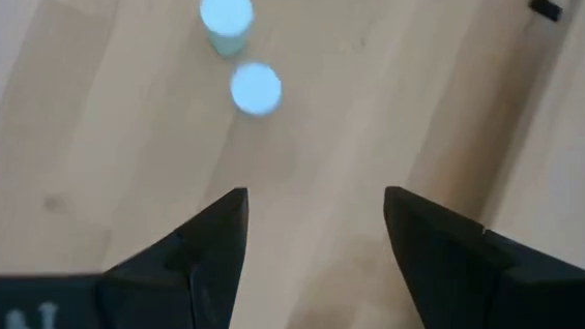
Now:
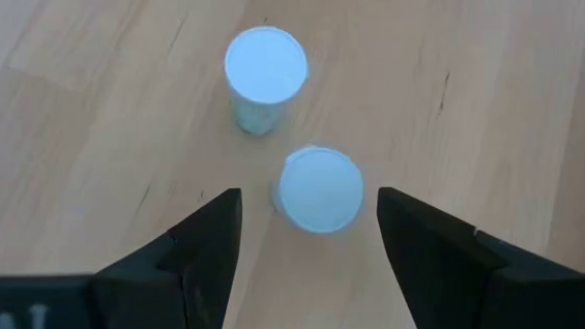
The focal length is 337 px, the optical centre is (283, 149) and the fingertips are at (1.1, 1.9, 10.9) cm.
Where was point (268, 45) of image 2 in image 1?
out of view
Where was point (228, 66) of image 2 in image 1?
[202, 11]
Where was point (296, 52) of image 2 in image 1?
[245, 4]
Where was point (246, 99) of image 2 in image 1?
[214, 33]
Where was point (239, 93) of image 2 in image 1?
[209, 28]
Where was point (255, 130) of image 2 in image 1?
[223, 53]
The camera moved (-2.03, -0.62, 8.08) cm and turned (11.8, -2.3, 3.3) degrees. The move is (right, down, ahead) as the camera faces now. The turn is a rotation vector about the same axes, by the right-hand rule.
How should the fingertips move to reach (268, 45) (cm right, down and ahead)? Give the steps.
In image 1: out of view, so can't triangulate
Depth ≈ 10.7 cm
Right of the camera = (x − centre x) × depth ÷ focal length = (268 − 283) × 10.7 ÷ 337 = -0.5 cm
Down from the camera = (y − centre y) × depth ÷ focal length = (45 − 149) × 10.7 ÷ 337 = -3.3 cm
From the fingertips = (right, down, depth) − fingertips = (-0.5, -3.3, 10.7) − (1.1, 1.9, 10.9) = (-1.6, -5.2, -0.2) cm
Would closing now pinch that exact spot? no
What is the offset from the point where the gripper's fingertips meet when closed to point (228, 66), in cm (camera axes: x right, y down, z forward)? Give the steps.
In image 1: (202, 11)
Lens distortion: small
Without the rotation = (202, 11) rotated by (-11.8, 2.3, -3.3) degrees = (215, 92)
Parallax in y = 92 − 66 = 26 px
Pixels from centre = 92 − 149 = -57 px
Depth = (focal length × move down − pixels from centre × move ahead) ÷ parallax = (337 × (-0.62) − (-57) × 8.08) ÷ 26 = (-208.94 − (-460.56)) ÷ 26 = 251.62 ÷ 26 = 9.7 cm
Right of the camera = (x − centre x) × depth ÷ focal length = (228 − 283) × 9.7 ÷ 337 = -1.6 cm
Down from the camera = (y − centre y) × depth ÷ focal length = (66 − 149) × 9.7 ÷ 337 = -2.4 cm
From the fingertips = (right, down, depth) − fingertips = (-1.6, -2.4, 9.7) − (1.1, 1.9, 10.9) = (-2.7, -4.3, -1.2) cm
Would closing now pinch that exact spot? no
